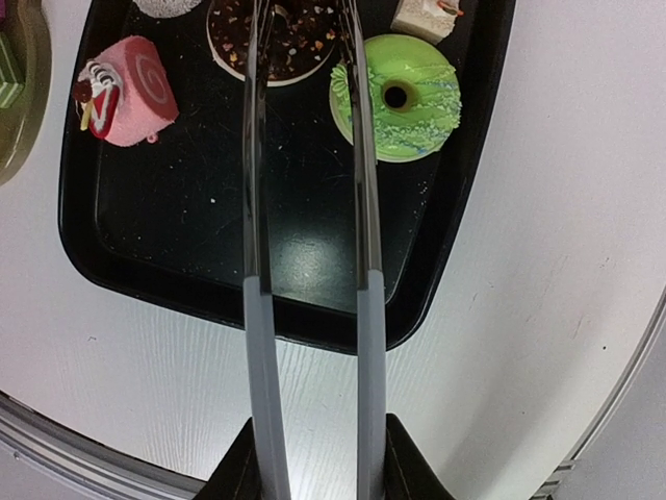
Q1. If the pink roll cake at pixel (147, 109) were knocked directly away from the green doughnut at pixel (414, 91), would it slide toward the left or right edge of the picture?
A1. left

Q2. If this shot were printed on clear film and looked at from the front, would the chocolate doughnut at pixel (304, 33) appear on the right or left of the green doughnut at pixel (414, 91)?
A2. left

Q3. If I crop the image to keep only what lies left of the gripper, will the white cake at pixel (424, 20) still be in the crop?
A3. no

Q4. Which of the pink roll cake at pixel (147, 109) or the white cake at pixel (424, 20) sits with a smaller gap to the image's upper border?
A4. the white cake

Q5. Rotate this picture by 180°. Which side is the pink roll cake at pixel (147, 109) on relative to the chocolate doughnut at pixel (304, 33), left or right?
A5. right

